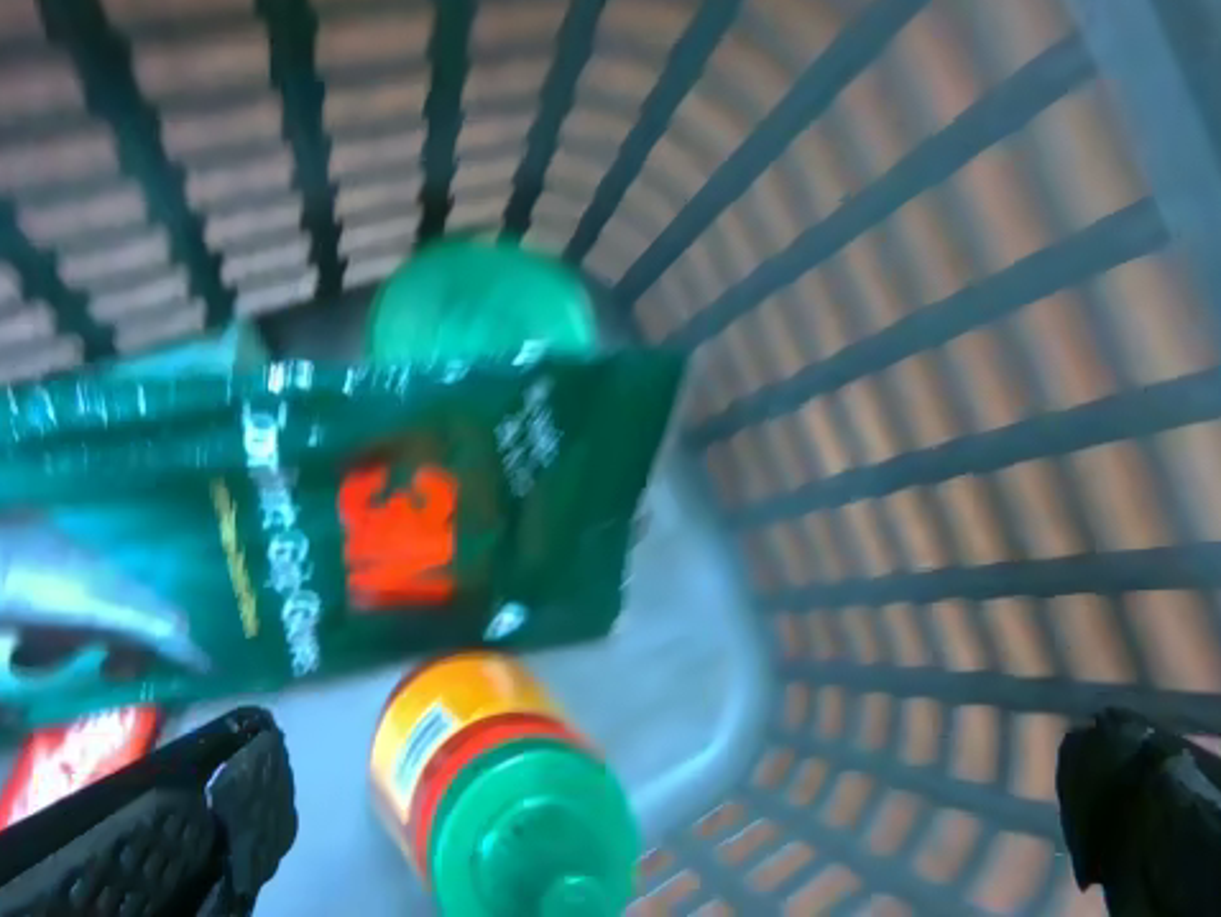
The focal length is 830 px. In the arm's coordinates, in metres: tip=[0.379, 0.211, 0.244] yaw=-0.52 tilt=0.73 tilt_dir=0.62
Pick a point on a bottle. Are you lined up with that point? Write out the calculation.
Bottle: pixel (509, 790)
Where the gripper would land, going straight down: (470, 664)
Gap right in the picture ≈ -0.007 m, ignoring height (the point only appears right of the landing spot because of the viewpoint)
Gap up in the picture ≈ -0.017 m
Picture right, in the arm's axes = (cos(yaw), sin(yaw)) = (cos(-0.52), sin(-0.52)) = (0.868, -0.497)
Picture up, in the arm's axes = (-sin(yaw), cos(yaw)) = (0.497, 0.868)
Move = gap right * picture right + gap up * picture up = -0.007 * (0.868, -0.497) + (-0.017) * (0.497, 0.868) = (-0.015, -0.011) m
Goal = tip + move = (0.379, 0.211) + (-0.015, -0.011) = (0.364, 0.200) m
Length of the move = sqrt((-0.015)^2 + (-0.011)^2) = 0.019 m
Lined up (within 0.02 m)? 0.019 < 0.02, so yes
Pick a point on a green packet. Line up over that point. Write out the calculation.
Green packet: pixel (330, 519)
Where the gripper would land, going straight down: (470, 664)
Gap right in the picture ≈ -0.046 m
Gap up in the picture ≈ 0.040 m
Picture right, in the arm's axes = (cos(yaw), sin(yaw)) = (cos(-0.52), sin(-0.52)) = (0.868, -0.497)
Picture up, in the arm's axes = (-sin(yaw), cos(yaw)) = (0.497, 0.868)
Move = gap right * picture right + gap up * picture up = -0.046 * (0.868, -0.497) + 0.040 * (0.497, 0.868) = (-0.020, 0.058) m
Goal = tip + move = (0.379, 0.211) + (-0.020, 0.058) = (0.359, 0.269) m
Length of the move = sqrt((-0.020)^2 + 0.058^2) = 0.061 m
Lined up to begin with (within 0.02 m)? 0.061 >= 0.02, so no
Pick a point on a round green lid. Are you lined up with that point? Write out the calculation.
Round green lid: pixel (484, 310)
Where the gripper would land, going straight down: (470, 664)
Gap right in the picture ≈ -0.010 m
Gap up in the picture ≈ 0.104 m
Picture right, in the arm's axes = (cos(yaw), sin(yaw)) = (cos(-0.52), sin(-0.52)) = (0.868, -0.497)
Picture up, in the arm's axes = (-sin(yaw), cos(yaw)) = (0.497, 0.868)
Move = gap right * picture right + gap up * picture up = -0.010 * (0.868, -0.497) + 0.104 * (0.497, 0.868) = (0.043, 0.095) m
Goal = tip + move = (0.379, 0.211) + (0.043, 0.095) = (0.422, 0.306) m
Length of the move = sqrt(0.043^2 + 0.095^2) = 0.104 m
Lined up (within 0.02 m)? 0.104 >= 0.02, so no
